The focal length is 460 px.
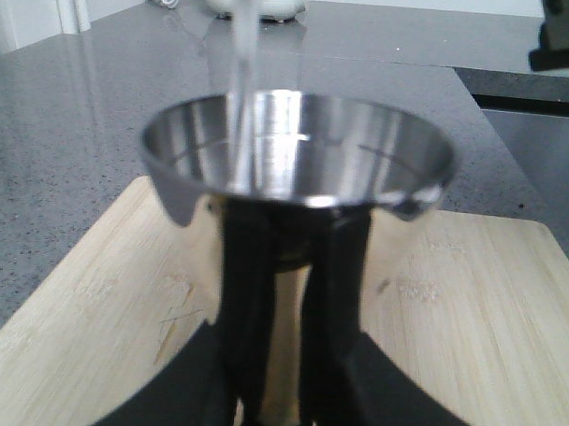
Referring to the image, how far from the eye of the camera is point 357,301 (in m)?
0.075

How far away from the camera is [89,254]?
249mm

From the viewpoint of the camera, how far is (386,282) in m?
0.236

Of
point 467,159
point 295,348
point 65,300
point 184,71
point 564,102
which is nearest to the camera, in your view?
point 295,348

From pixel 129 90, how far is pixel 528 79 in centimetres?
57.7

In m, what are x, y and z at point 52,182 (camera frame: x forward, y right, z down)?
(0.344, -0.172, -0.023)

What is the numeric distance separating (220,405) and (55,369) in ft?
0.472

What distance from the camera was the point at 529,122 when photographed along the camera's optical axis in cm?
72.8

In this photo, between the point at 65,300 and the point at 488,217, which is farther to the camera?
the point at 488,217

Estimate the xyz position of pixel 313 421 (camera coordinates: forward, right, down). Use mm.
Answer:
(90, 6, 39)

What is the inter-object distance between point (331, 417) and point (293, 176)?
102mm

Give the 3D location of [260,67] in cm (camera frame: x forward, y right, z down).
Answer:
(64.1, -3.4, -20.5)

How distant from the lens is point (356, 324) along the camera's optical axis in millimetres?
79

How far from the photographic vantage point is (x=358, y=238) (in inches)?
2.51

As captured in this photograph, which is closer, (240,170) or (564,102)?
(240,170)

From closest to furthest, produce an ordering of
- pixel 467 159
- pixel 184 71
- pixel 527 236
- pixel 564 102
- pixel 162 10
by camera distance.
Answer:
pixel 527 236 → pixel 467 159 → pixel 184 71 → pixel 564 102 → pixel 162 10

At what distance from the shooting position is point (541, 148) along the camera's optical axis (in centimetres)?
69.6

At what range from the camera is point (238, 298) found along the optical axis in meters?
0.070

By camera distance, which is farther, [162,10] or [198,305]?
[162,10]

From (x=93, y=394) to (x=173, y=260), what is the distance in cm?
8.2

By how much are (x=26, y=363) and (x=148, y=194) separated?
0.444 feet

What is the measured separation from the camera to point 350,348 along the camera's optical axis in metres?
0.080

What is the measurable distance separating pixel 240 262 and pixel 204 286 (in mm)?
104
